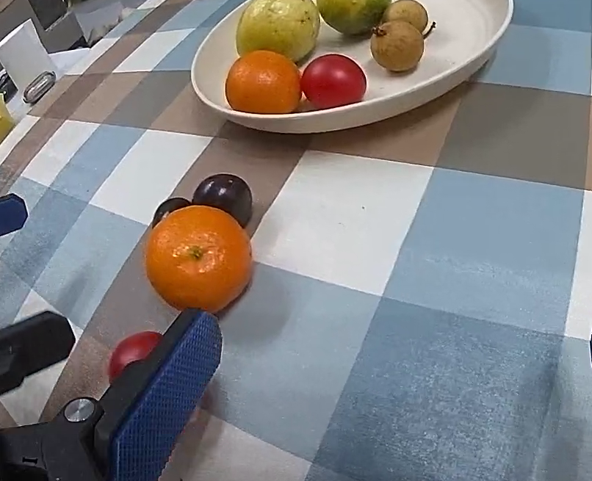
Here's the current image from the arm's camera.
The scene depth at point column 26, row 98 is 70.2 cm.
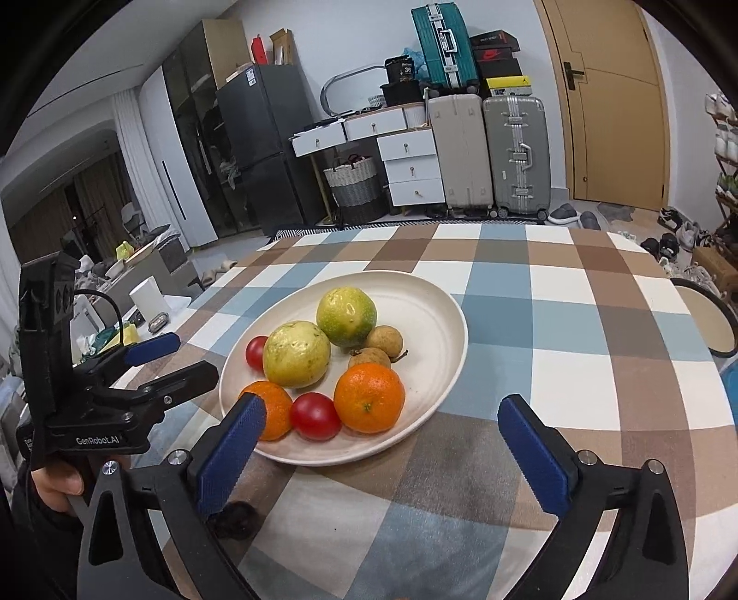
The scene depth at point column 550, row 253 is 29.3 cm.
